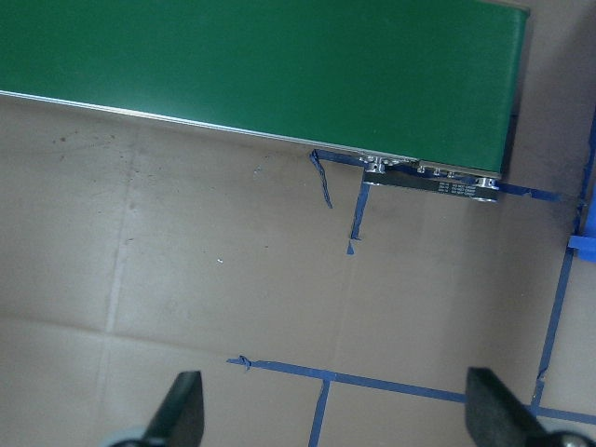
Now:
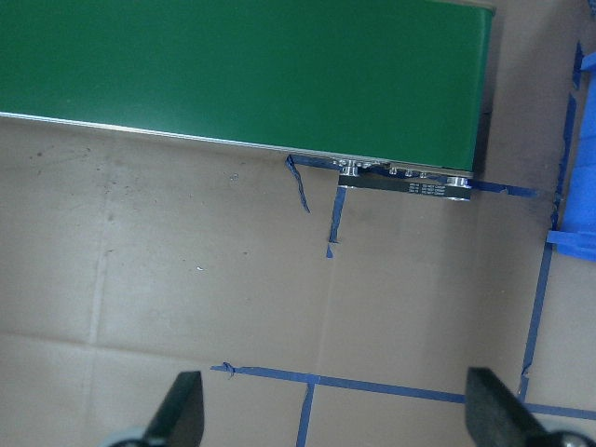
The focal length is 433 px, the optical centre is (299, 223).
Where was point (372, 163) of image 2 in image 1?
[400, 160]
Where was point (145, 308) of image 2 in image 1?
[163, 298]
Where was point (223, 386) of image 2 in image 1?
[239, 380]
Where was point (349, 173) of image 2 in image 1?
[375, 170]
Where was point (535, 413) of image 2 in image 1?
[544, 417]
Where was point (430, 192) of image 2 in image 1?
[460, 192]
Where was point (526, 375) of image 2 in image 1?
[542, 379]
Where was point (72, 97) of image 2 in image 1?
[102, 82]
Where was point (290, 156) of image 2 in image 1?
[315, 151]
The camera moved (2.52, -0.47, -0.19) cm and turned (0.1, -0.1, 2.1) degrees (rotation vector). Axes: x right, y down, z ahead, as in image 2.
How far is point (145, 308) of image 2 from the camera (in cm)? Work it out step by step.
Match in image 1: (163, 298)
Lens distortion: small
With the camera's turn undone = (163, 298) rotated by (-0.1, 0.1, -2.1) degrees = (167, 304)
Disparity in x = 167 - 145 = 22 px
Pixels from centre = 167 - 299 = -132 px
Depth = (focal length · move right - pixels from centre · move ahead) / disparity = (433 · 2.52 - (-132) · (-0.19)) / 22 = (1091.16 - 25.08) / 22 = 1066.08 / 22 = 48.5 cm
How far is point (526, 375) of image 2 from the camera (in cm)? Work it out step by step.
Match in image 1: (542, 379)
Lens distortion: small
With the camera's turn undone = (542, 379) rotated by (-0.1, 0.1, -2.1) degrees = (549, 371)
Disparity in x = 549 - 526 = 23 px
Pixels from centre = 549 - 299 = 250 px
Depth = (focal length · move right - pixels from centre · move ahead) / disparity = (433 · 2.52 - 250 · (-0.19)) / 23 = (1091.16 - (-47.5)) / 23 = 1138.66 / 23 = 49.5 cm
